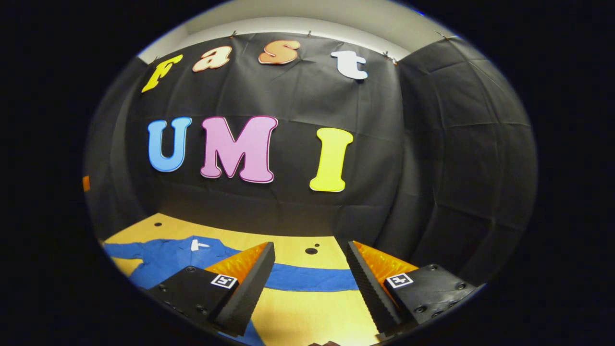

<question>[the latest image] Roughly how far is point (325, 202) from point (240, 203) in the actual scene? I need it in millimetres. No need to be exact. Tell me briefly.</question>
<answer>Estimated: 400 mm.</answer>
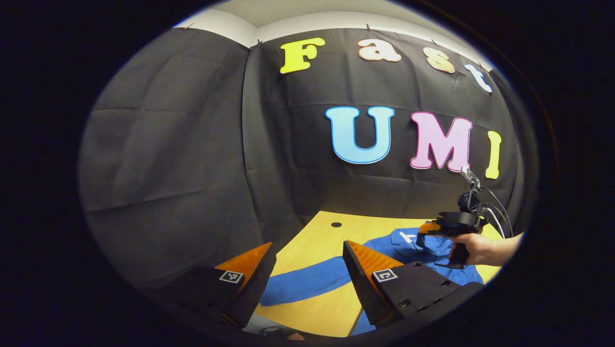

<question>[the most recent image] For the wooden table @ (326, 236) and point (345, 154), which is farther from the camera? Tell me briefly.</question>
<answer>Looks like point (345, 154).</answer>
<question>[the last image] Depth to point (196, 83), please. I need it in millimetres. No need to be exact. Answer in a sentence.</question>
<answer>The depth is 470 mm.</answer>
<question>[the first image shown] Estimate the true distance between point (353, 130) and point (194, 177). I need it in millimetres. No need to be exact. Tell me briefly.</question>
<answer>Best guess: 811 mm.</answer>
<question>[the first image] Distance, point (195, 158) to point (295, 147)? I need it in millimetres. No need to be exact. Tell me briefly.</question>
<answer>About 476 mm.</answer>
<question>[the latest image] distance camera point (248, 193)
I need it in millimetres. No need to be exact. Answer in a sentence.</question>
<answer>The depth is 778 mm.</answer>
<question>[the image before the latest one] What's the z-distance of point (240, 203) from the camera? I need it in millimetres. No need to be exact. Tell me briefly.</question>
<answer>Roughly 653 mm.</answer>
